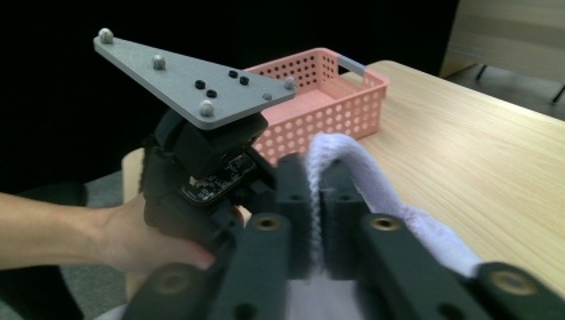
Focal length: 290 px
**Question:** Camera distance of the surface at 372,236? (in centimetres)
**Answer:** 6.4 cm or so.

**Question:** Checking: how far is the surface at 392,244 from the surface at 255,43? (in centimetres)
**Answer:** Straight line: 104.2 cm.

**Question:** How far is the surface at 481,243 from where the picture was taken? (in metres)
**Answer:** Estimated at 0.284 m.

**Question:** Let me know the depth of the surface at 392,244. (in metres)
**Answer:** Roughly 0.061 m.

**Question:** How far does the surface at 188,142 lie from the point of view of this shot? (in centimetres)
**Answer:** About 14.4 cm.

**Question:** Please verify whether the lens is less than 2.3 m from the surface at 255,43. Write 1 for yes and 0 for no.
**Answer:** 1

